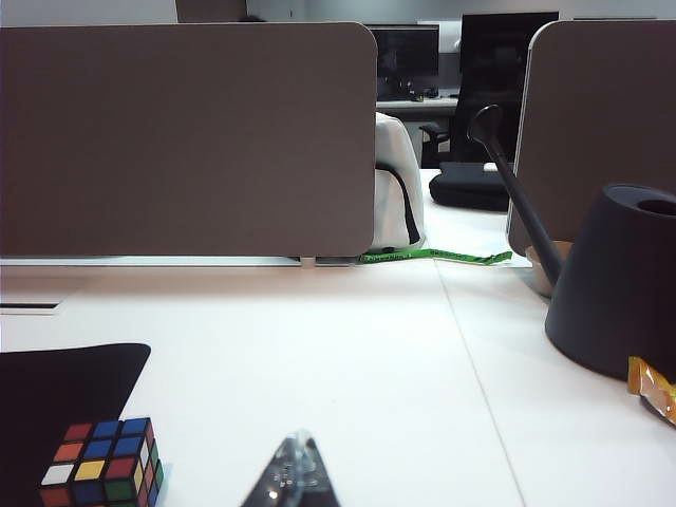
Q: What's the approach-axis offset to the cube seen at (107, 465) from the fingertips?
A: approximately 12.9cm
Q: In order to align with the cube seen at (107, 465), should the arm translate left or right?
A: left
